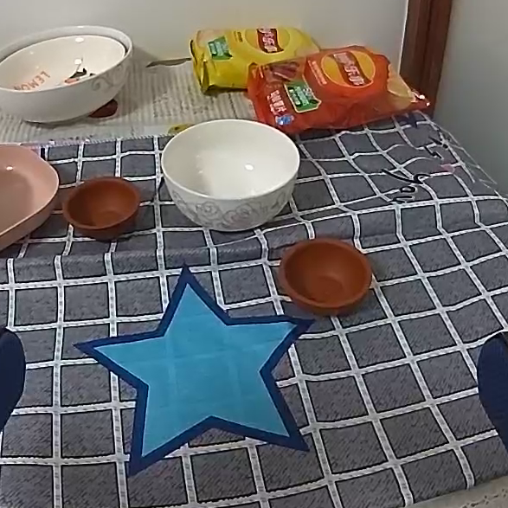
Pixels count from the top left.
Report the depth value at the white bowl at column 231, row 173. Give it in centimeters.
Close to 51.2 centimetres.
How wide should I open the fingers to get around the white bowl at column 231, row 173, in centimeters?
Around 11.9 centimetres, I'd say.
